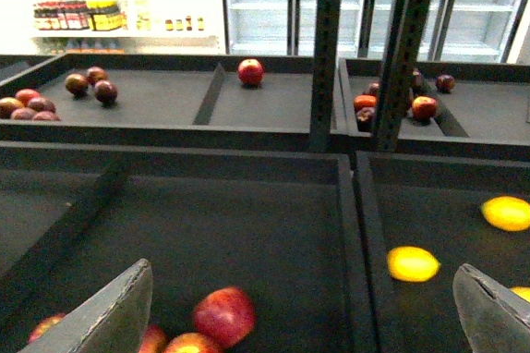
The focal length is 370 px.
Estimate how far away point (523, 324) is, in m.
0.07
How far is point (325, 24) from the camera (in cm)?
73.2
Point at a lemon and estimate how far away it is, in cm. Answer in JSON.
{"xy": [413, 264], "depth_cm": 59.3}
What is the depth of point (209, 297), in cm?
53.9
